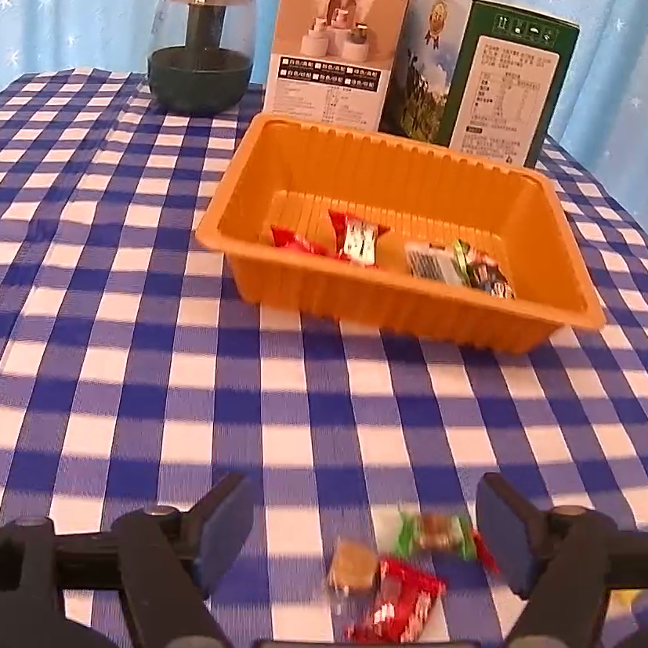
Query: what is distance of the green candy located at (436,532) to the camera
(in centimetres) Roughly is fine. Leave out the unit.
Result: 28
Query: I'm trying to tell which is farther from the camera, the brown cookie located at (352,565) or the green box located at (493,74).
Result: green box
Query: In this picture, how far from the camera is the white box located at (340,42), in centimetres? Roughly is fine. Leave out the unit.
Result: 56
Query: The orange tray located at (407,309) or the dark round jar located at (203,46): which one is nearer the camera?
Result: orange tray
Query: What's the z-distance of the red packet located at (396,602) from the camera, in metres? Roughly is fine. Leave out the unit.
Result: 0.25
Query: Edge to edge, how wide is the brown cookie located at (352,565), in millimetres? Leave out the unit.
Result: 23
